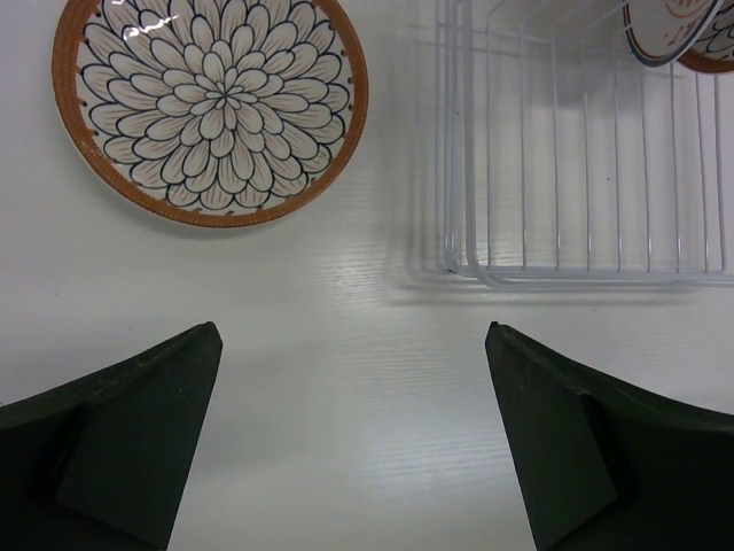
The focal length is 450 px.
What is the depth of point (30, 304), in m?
0.297
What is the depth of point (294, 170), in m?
0.328
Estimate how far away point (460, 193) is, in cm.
37.0
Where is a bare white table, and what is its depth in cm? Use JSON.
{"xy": [344, 333], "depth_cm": 34.0}
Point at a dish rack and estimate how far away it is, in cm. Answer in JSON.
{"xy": [596, 274], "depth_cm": 38.8}
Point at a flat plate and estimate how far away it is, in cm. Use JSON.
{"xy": [210, 108], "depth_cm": 32.4}
